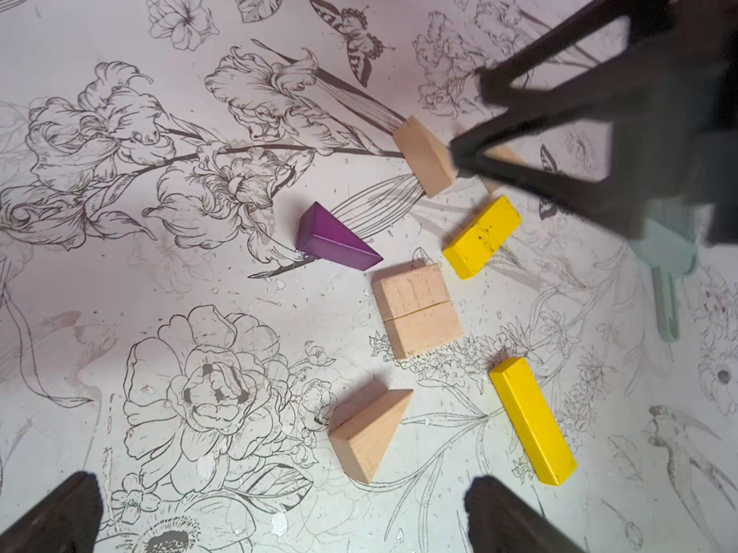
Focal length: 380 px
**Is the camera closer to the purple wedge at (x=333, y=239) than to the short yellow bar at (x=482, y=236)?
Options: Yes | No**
Yes

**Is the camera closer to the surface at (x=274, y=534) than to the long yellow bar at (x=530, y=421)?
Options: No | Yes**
Yes

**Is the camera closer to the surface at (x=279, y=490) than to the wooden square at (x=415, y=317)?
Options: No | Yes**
Yes

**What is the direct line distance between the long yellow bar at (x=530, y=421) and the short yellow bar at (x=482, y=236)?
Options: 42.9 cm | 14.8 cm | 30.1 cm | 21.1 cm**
14.8 cm

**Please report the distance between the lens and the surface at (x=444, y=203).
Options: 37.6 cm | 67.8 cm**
37.6 cm

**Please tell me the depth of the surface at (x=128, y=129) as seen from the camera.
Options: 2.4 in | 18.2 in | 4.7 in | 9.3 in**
9.3 in

